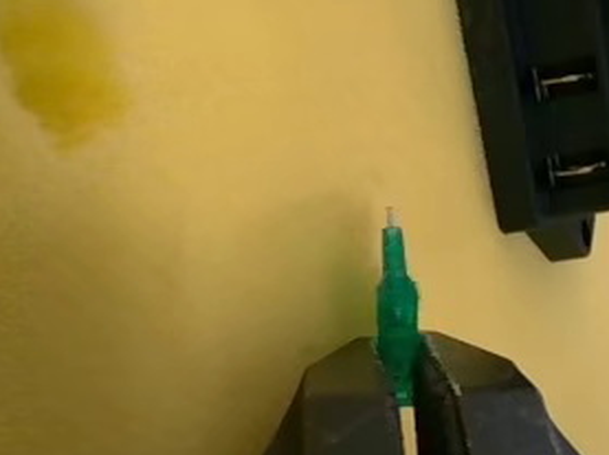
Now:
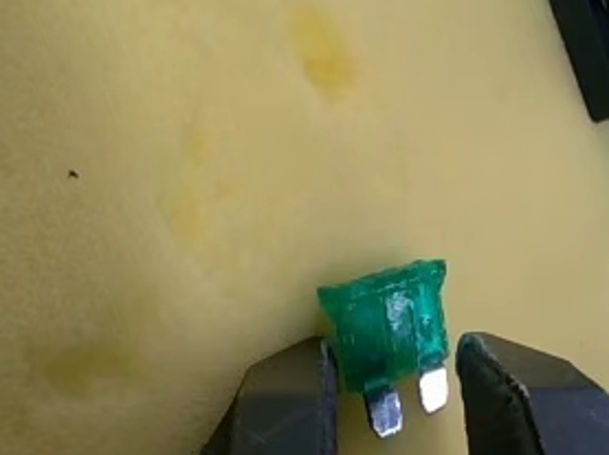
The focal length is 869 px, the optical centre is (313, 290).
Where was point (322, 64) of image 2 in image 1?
[81, 87]
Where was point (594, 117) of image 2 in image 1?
[504, 226]
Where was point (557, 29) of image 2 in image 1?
[476, 113]
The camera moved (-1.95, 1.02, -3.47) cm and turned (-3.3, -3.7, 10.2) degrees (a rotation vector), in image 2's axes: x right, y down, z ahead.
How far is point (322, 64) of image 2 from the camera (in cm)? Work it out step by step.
Match in image 1: (81, 87)
Lens distortion: small
Without the rotation = (81, 87) rotated by (3.3, 3.7, -10.2) degrees = (101, 77)
Disparity in x = 101 - 322 = -221 px
Pixels from centre = 101 - 313 = -212 px
Depth = (focal length × move right - pixels from centre × move ahead) / disparity = (869 × (-1.95) - (-212) × (-3.47)) / (-221) = (-1694.55 - 735.64) / (-221) = -2430.19 / (-221) = 11.0 cm
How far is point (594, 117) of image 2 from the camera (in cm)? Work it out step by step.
Match in image 1: (504, 226)
Lens distortion: small
Without the rotation = (504, 226) rotated by (3.3, 3.7, -10.2) degrees = (546, 135)
Disparity in x = 546 - 594 = -48 px
Pixels from centre = 546 - 313 = 233 px
Depth = (focal length × move right - pixels from centre × move ahead) / disparity = (869 × (-1.95) - 233 × (-3.47)) / (-48) = (-1694.55 - (-808.51)) / (-48) = -886.04 / (-48) = 18.5 cm
